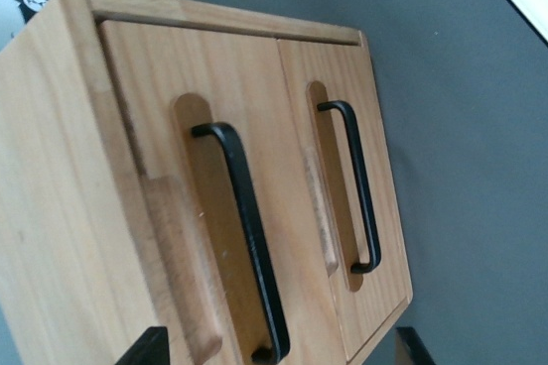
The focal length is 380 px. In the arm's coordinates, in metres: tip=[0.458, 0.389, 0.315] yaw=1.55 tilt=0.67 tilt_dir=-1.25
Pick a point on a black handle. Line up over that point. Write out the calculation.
Black handle: at (269, 356)
Spot straight below the gripper: (480, 165)
Gap right in the picture ≈ -0.061 m
Gap up in the picture ≈ -0.084 m
Picture right, in the arm's axes = (cos(yaw), sin(yaw)) = (cos(1.55), sin(1.55)) = (0.021, 1.000)
Picture up, in the arm's axes = (-sin(yaw), cos(yaw)) = (-1.000, 0.021)
Move = gap right * picture right + gap up * picture up = -0.061 * (0.021, 1.000) + (-0.084) * (-1.000, 0.021) = (0.083, -0.063) m
Goal = tip + move = (0.458, 0.389) + (0.083, -0.063) = (0.541, 0.326) m
Length of the move = sqrt(0.083^2 + (-0.063)^2) = 0.104 m
Lined up before moving (within 0.02 m)? 0.104 >= 0.02, so no
